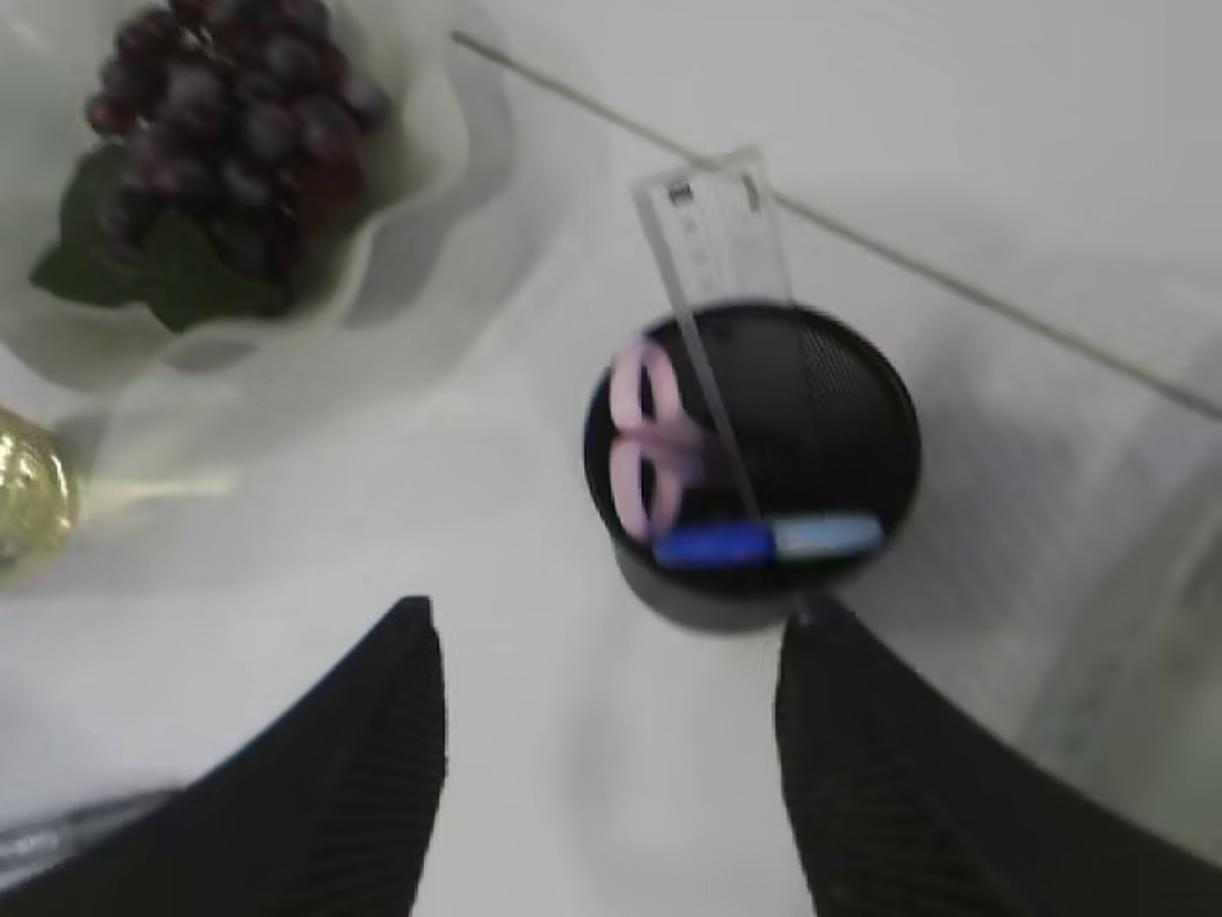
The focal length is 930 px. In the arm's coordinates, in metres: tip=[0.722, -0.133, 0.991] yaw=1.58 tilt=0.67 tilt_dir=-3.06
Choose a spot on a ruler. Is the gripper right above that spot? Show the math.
Ruler: at (703, 256)
Spot straight below the gripper: (628, 642)
Error right in the image ≈ 0.021 m
Error up in the image ≈ 0.087 m
Image right, in the arm's axes = (cos(yaw), sin(yaw)) = (cos(1.58), sin(1.58)) = (-0.009, 1.000)
Image up, in the arm's axes = (-sin(yaw), cos(yaw)) = (-1.000, -0.009)
Move = error right × image right + error up × image up = 0.021 × (-0.009, 1.000) + 0.087 × (-1.000, -0.009) = (-0.087, 0.020) m
New position = tip + move = (0.722, -0.133) + (-0.087, 0.020) = (0.635, -0.113) m
Length of the move = √((-0.087)² + 0.020²) = 0.089 m
Lined up (within 0.02 m)? 0.089 ≥ 0.02, so no
